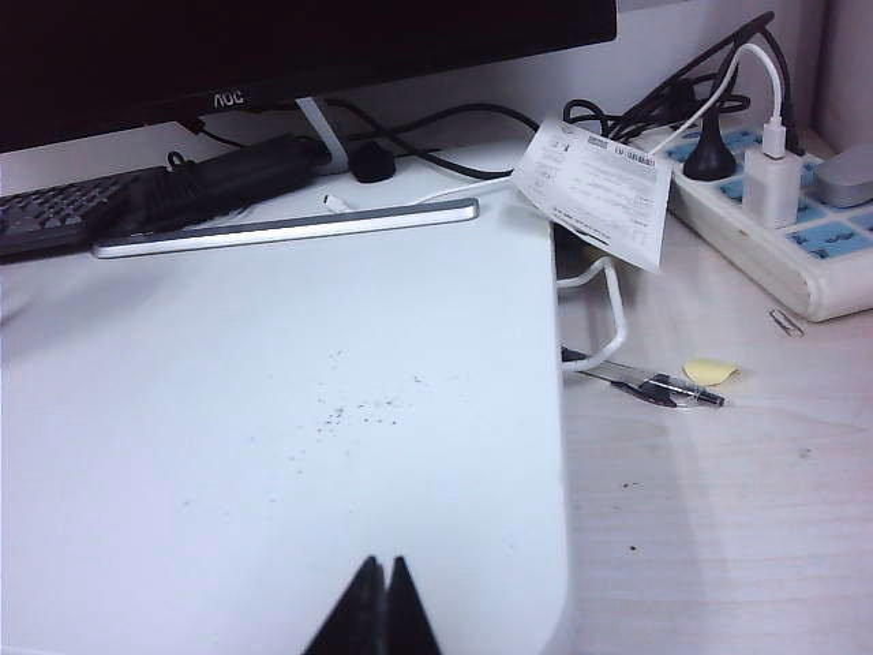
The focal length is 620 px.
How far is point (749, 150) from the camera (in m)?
0.389
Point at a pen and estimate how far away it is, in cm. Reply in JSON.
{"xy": [648, 386], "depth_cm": 33.6}
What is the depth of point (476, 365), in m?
0.281
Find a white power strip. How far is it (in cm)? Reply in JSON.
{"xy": [805, 246], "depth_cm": 36.2}
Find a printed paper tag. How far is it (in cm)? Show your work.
Pixel: (596, 186)
Edges: (520, 160), (664, 218)
Size in the image = sqrt((664 - 520)^2 + (218 - 160)^2) = 155 px
Real size ≈ 10.3 cm
Distance = focal length * real size / size in the image = 620 * 10.3 / 155 = 41.2 cm
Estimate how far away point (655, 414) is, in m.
0.320
